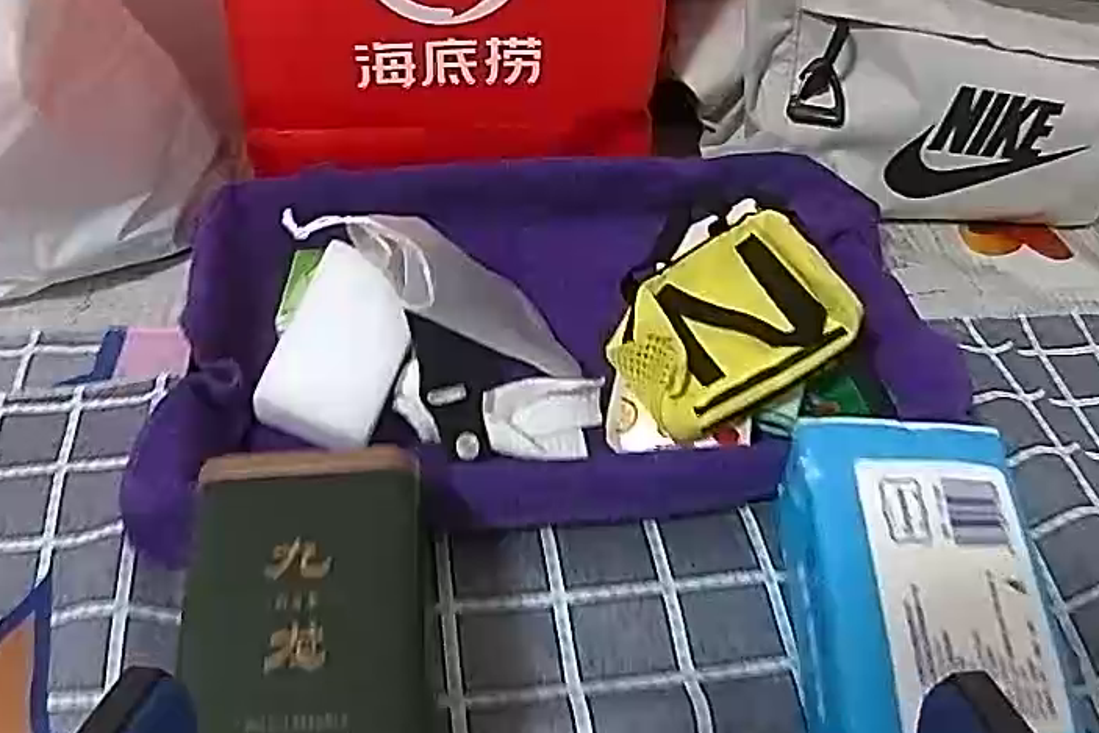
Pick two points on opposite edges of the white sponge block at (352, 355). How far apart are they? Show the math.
Actual size ≈ 5.1 cm
Edges: (288, 326), (396, 376)
Apparent size = sqrt((396 - 288)^2 + (376 - 326)^2) = 119 px
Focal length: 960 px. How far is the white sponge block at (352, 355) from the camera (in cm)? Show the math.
Distance from the camera = focal length * actual size / apparent size = 960 * 5.1 / 119 = 41.1 cm
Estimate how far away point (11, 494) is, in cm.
37.6
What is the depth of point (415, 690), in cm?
27.1
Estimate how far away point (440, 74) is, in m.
0.47
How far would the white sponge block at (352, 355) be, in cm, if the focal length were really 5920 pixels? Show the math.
Distance from the camera = focal length * actual size / apparent size = 5920 * 5.1 / 119 = 253.7 cm
